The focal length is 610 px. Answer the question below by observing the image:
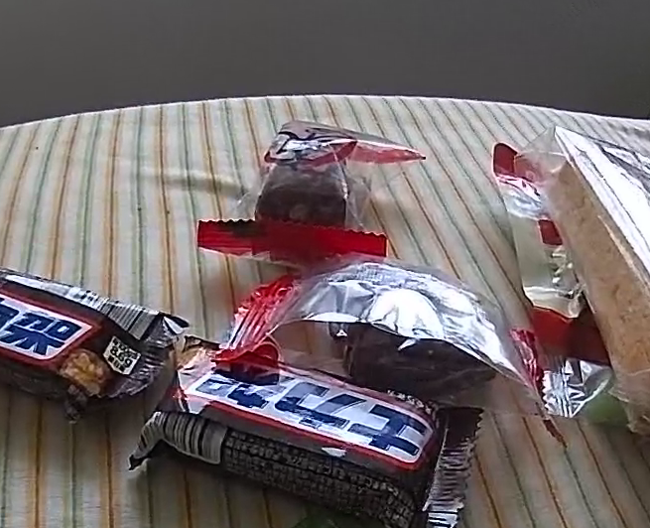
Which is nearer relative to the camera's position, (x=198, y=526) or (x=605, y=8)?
(x=198, y=526)

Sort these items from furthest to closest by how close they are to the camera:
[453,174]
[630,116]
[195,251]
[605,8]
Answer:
1. [630,116]
2. [605,8]
3. [453,174]
4. [195,251]

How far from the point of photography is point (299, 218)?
0.185 metres

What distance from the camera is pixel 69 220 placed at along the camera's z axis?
20.3 cm

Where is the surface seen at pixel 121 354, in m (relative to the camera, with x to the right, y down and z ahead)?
(-0.053, 0.022, 0.151)

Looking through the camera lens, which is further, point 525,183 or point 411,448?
point 525,183

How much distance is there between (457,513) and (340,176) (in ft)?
0.343

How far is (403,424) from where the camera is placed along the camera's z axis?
13.5 cm

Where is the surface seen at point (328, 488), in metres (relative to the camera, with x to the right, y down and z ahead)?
(0.001, 0.048, 0.126)

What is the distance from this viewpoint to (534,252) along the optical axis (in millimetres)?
202

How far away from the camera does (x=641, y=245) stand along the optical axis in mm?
155

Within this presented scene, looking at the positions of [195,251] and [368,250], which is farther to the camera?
[195,251]

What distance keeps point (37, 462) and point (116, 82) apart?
0.625 metres

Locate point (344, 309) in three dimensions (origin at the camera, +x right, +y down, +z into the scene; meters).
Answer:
(0.005, 0.010, 0.143)

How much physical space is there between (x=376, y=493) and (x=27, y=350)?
0.091 metres

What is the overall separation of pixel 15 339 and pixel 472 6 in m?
0.734

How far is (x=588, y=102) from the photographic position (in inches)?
34.07

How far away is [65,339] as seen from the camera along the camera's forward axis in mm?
143

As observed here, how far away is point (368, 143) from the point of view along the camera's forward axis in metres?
0.205

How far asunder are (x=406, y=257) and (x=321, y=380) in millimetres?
79

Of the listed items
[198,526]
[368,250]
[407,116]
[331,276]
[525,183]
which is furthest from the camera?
[407,116]

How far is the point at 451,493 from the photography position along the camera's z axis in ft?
0.425

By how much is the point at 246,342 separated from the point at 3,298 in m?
0.068
